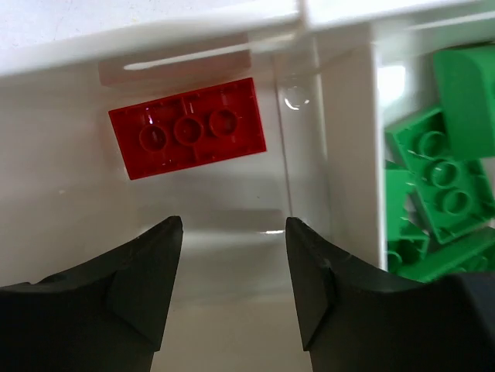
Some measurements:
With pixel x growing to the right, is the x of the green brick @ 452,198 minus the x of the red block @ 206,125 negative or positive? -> positive
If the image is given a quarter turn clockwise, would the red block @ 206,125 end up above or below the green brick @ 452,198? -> above
